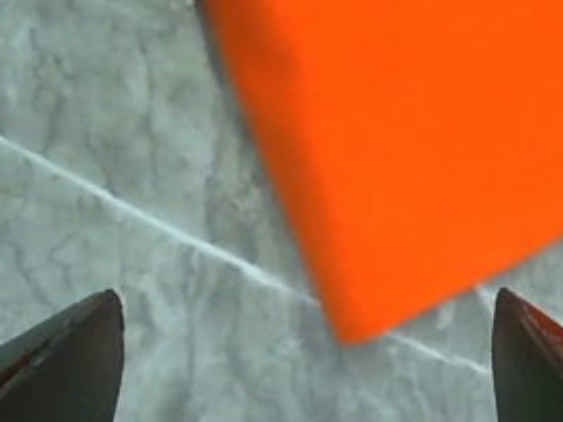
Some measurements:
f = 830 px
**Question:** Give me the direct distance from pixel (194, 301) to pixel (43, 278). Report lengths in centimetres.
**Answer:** 3.8 cm.

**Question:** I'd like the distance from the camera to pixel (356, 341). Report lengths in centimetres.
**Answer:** 22.6 cm.

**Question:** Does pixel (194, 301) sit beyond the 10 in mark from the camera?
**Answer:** No.

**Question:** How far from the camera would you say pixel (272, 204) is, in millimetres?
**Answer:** 219 mm.

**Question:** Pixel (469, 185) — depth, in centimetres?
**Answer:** 21.1 cm.

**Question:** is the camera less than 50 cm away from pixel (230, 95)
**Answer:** Yes.

